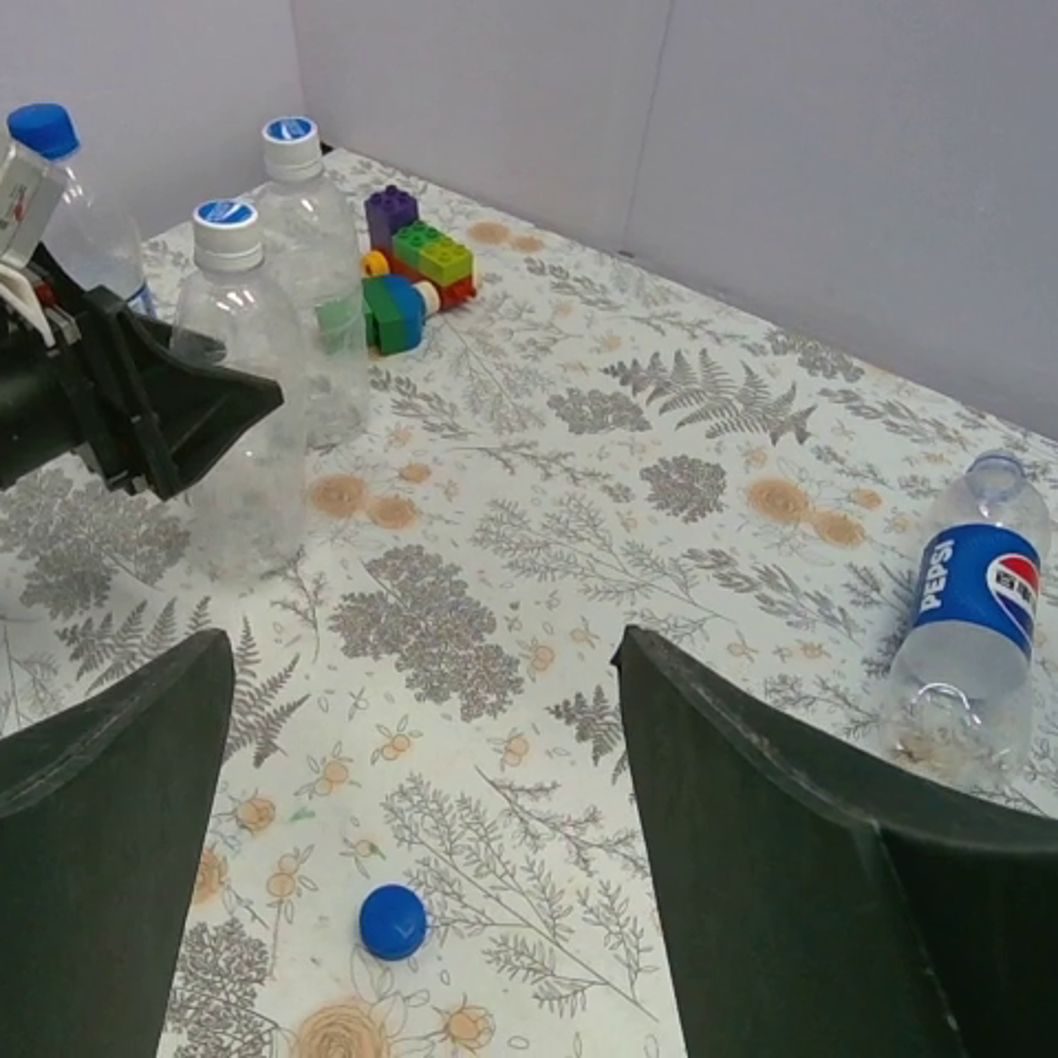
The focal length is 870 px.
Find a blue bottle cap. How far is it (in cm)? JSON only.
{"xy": [395, 915], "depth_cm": 38.0}
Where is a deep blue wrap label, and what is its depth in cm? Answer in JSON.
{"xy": [977, 578], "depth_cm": 44.2}
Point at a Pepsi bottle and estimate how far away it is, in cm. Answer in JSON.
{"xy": [957, 699], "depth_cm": 43.8}
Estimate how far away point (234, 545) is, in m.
0.517
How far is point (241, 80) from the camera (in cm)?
85.8
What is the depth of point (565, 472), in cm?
58.3
